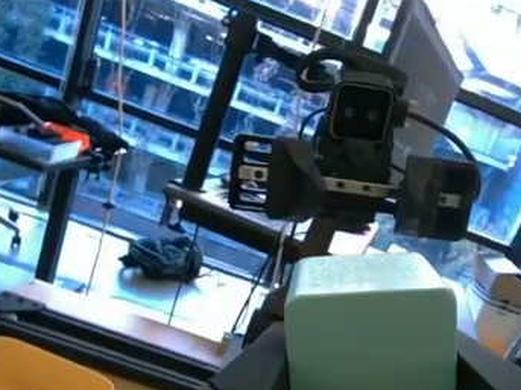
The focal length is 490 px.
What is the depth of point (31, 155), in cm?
175.6
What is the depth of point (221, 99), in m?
1.113
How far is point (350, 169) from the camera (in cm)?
41.4
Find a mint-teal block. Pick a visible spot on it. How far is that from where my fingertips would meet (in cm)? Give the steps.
Where the fingertips would meet: pixel (370, 348), depth: about 11.0 cm
Mint-teal block: pixel (371, 361), depth: about 8.6 cm
Forward = object depth - fingertip depth = 8.6 - 11.0 = -2.4 cm
Right of the fingertips: about -0.2 cm
Down from the fingertips: about -0.2 cm
Distance = sqrt(forward^2 + right^2 + down^2) = sqrt((-2.4)^2 + (-0.2)^2 + (-0.2)^2) = 2.4 cm
